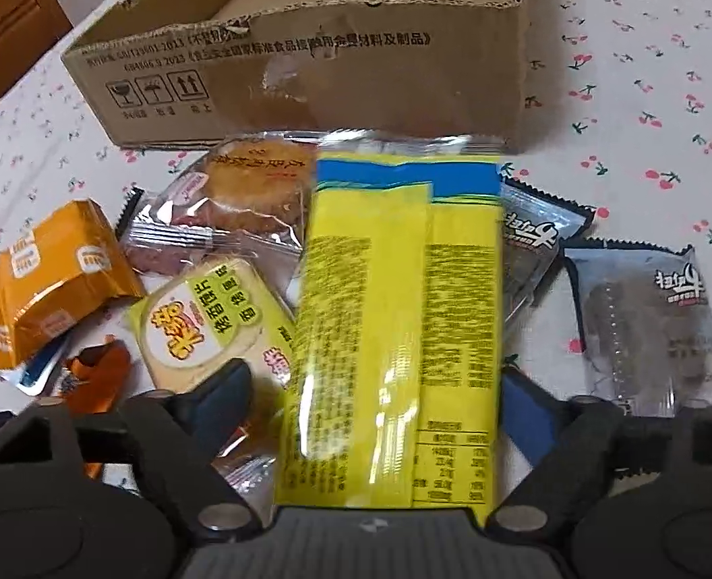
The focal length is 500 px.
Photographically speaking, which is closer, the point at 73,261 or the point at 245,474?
the point at 245,474

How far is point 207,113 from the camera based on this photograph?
25.3cm

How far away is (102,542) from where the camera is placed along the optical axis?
4.9 cm

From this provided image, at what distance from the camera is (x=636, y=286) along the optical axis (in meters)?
0.16

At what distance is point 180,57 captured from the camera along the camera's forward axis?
22.1cm

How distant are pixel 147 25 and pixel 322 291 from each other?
0.876ft

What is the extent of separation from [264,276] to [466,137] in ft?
0.36

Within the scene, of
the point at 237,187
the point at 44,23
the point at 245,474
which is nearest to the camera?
the point at 245,474

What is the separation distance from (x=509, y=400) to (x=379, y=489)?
44 millimetres

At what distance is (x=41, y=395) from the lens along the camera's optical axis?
0.654ft

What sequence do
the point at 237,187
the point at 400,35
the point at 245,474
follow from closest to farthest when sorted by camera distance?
the point at 245,474 → the point at 400,35 → the point at 237,187

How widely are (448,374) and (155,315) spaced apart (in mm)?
116

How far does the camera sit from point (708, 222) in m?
0.18

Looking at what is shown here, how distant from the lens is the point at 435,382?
145 millimetres

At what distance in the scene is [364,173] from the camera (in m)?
0.18

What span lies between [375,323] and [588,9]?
0.30 meters

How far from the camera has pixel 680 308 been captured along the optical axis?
0.483ft

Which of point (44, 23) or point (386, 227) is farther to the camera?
point (44, 23)

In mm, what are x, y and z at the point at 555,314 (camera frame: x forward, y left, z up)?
(176, -74, -10)

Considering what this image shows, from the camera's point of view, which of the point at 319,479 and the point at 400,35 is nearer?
the point at 319,479

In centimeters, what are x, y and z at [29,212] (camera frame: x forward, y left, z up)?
(29.1, 22.6, 4.9)

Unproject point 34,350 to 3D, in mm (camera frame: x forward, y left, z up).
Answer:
(201, 151, -31)

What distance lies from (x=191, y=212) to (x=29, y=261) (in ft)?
0.29
